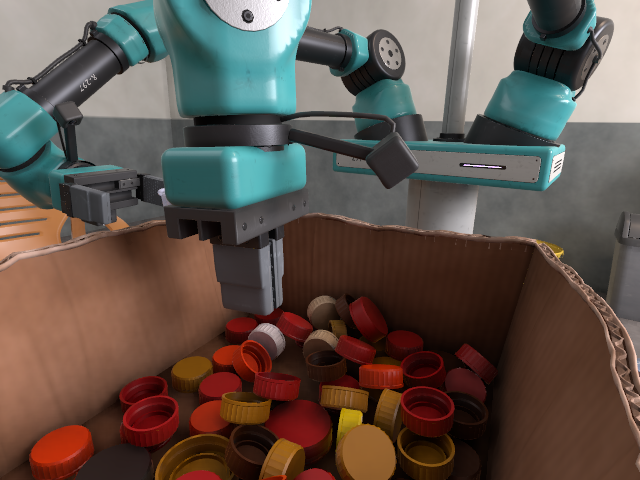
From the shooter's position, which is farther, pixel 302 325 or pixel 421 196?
pixel 421 196

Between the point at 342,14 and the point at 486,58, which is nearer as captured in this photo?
the point at 486,58

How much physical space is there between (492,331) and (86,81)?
2.054 feet

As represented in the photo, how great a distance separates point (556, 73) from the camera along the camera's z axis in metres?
0.722

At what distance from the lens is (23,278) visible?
22.2cm

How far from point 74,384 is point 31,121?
0.423 meters

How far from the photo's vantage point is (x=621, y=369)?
13.6cm

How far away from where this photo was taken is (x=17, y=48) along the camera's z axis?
2.538m

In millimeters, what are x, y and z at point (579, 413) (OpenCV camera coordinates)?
(100, 67, 147)

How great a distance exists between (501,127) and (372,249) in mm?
584

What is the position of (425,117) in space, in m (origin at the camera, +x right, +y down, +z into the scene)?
(0.662, -0.769, 2.390)

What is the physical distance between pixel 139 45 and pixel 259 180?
528 millimetres

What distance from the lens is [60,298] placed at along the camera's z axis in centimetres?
24.1

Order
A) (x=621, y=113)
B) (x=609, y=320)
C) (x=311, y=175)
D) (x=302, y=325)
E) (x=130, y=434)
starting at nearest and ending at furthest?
1. (x=609, y=320)
2. (x=130, y=434)
3. (x=302, y=325)
4. (x=621, y=113)
5. (x=311, y=175)

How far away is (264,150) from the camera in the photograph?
231 millimetres

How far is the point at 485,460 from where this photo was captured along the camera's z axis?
0.228 meters

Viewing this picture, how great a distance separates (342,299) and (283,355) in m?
0.070

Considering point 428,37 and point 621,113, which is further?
point 428,37

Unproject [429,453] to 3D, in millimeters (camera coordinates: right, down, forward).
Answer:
(62, 121, 216)

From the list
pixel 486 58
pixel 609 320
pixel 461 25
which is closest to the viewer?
pixel 609 320

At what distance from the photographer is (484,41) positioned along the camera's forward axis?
212.9cm

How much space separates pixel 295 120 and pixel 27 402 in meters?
2.851

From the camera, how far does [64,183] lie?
1.542 feet
